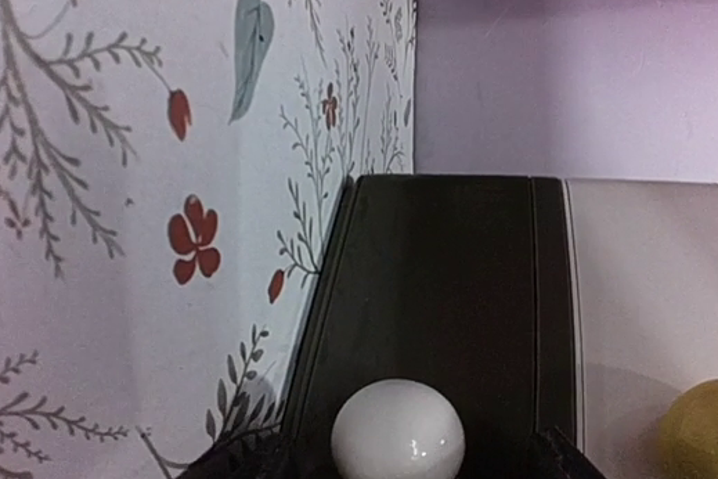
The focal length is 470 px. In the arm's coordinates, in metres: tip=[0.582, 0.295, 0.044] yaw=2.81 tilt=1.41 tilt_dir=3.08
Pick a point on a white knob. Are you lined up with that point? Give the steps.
White knob: pixel (397, 443)
Going straight down, the gripper lands at: (412, 452)
Error right in the image ≈ -0.008 m
Error up in the image ≈ 0.008 m
Image right, in the arm's axes = (cos(yaw), sin(yaw)) = (cos(2.81), sin(2.81)) = (-0.946, 0.326)
Image up, in the arm's axes = (-sin(yaw), cos(yaw)) = (-0.326, -0.946)
Move = error right · image right + error up · image up = -0.008 · (-0.946, 0.326) + 0.008 · (-0.326, -0.946) = (0.005, -0.010) m
Goal = tip + move = (0.582, 0.295) + (0.005, -0.010) = (0.587, 0.285) m
Length of the move = √(0.005² + (-0.010)²) = 0.011 m
Lined up (within 0.02 m)? 0.011 < 0.02, so yes
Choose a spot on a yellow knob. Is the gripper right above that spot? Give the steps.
Yellow knob: pixel (715, 440)
Going straight down, the gripper lands at: (412, 452)
Error right in the image ≈ -0.008 m (measured parallel to the ground, though from here the point appears right of the landing spot)
Error up in the image ≈ 0.007 m
Image right, in the arm's axes = (cos(yaw), sin(yaw)) = (cos(2.81), sin(2.81)) = (-0.946, 0.326)
Image up, in the arm's axes = (-sin(yaw), cos(yaw)) = (-0.326, -0.946)
Move = error right · image right + error up · image up = -0.008 · (-0.946, 0.326) + 0.007 · (-0.326, -0.946) = (0.005, -0.009) m
Goal = tip + move = (0.582, 0.295) + (0.005, -0.009) = (0.587, 0.286) m
Length of the move = √(0.005² + (-0.009)²) = 0.010 m
Lined up (within 0.02 m)? 0.010 < 0.02, so yes
